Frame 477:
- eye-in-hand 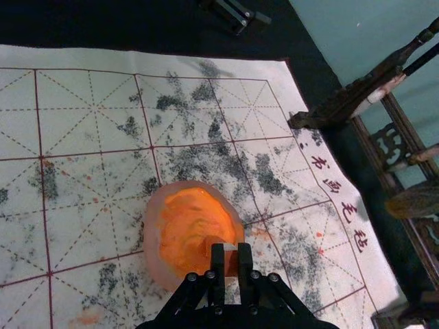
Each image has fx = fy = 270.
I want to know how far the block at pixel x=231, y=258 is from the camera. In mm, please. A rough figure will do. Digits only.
150
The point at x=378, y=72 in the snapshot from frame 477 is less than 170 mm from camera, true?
No.
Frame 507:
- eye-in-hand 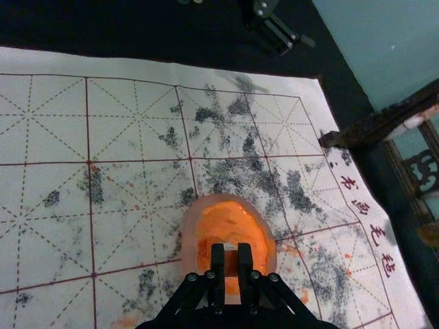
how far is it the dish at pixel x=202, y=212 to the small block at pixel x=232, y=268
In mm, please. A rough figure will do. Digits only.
104
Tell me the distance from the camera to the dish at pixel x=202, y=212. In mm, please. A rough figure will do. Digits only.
252
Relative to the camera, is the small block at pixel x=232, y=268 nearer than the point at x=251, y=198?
Yes.
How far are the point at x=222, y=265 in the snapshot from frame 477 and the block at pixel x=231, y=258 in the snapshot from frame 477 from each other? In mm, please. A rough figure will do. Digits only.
10
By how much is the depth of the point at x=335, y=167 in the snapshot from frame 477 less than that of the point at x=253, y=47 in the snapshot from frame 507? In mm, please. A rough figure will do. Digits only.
56
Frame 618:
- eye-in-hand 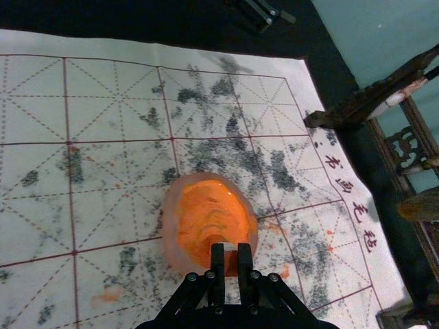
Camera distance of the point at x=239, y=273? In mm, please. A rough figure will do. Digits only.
141
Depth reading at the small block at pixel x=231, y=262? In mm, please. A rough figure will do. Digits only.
150
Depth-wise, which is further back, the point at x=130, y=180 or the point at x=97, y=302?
point at x=130, y=180
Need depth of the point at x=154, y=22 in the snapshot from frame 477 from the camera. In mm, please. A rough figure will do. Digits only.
370
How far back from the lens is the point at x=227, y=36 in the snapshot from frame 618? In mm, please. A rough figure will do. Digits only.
399
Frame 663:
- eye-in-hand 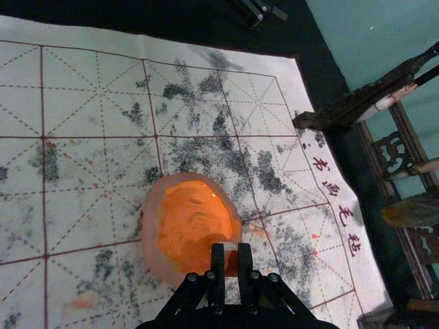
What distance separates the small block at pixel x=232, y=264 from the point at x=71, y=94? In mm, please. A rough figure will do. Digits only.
216
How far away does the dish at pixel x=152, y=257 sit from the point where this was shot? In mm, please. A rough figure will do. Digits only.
217
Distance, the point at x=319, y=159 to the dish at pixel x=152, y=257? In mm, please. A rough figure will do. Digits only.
255
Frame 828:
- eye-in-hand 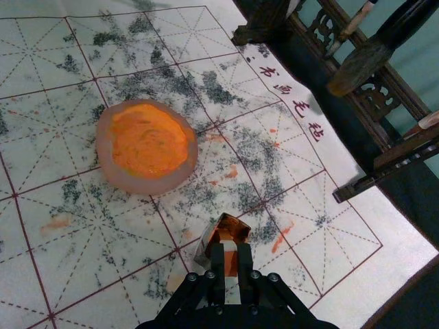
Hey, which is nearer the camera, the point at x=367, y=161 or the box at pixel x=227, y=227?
box at pixel x=227, y=227
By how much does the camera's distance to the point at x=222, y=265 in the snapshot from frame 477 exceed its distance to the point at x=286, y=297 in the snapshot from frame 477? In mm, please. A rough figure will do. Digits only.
21
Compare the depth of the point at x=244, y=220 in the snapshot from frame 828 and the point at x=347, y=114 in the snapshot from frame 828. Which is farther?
point at x=347, y=114 in the snapshot from frame 828
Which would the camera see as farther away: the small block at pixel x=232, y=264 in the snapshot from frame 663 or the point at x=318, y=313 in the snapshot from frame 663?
point at x=318, y=313 in the snapshot from frame 663
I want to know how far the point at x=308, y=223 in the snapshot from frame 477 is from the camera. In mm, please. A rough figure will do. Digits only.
300
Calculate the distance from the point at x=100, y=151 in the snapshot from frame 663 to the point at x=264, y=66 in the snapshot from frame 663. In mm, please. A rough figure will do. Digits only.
267
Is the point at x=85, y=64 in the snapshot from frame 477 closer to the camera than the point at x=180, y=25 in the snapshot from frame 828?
Yes.
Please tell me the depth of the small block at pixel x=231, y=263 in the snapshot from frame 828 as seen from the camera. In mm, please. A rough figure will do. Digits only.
151
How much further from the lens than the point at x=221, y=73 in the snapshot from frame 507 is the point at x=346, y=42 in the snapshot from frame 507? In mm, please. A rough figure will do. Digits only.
148
